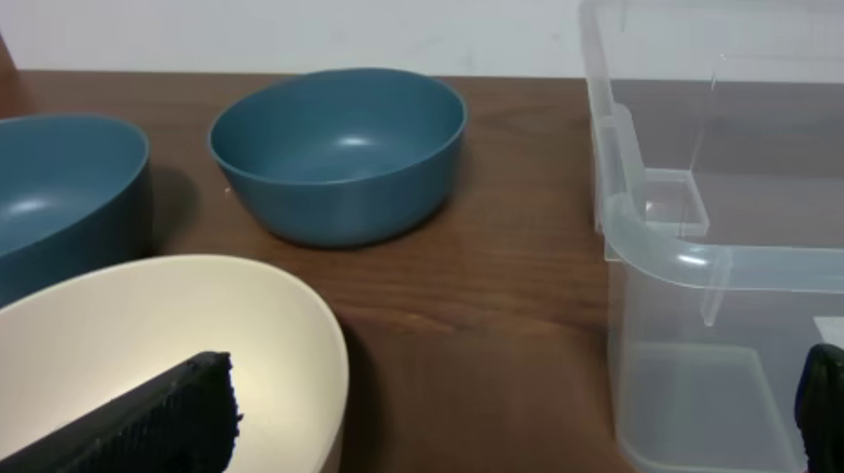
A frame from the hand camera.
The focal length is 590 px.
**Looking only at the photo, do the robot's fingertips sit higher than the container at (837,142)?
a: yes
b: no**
b

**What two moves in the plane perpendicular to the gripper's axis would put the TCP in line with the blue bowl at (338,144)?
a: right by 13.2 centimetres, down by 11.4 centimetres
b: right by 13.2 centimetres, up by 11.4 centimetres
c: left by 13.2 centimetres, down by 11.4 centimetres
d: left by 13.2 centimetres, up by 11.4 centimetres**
c

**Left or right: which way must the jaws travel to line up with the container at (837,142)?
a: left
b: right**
b

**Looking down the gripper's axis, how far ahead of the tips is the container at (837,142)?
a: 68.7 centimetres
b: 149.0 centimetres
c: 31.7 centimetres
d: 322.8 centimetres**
c

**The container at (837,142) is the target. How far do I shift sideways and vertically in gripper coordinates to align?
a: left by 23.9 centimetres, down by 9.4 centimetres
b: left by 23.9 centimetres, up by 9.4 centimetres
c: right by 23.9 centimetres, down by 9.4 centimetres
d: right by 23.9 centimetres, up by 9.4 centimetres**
c

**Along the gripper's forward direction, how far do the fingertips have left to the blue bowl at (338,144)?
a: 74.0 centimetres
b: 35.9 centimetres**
b

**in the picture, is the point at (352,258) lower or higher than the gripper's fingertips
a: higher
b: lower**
a

